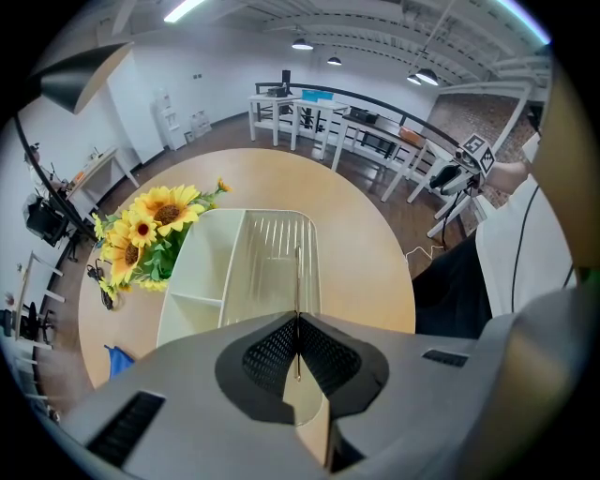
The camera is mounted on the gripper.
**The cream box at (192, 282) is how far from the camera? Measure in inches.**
about 5.4 inches

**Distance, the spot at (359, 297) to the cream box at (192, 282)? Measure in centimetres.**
about 26.3 centimetres

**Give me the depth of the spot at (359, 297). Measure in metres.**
about 0.241 metres

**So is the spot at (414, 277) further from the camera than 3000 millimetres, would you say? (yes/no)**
no

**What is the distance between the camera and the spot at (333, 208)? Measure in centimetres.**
about 35.8 centimetres

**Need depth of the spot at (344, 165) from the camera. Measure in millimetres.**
about 1980 millimetres

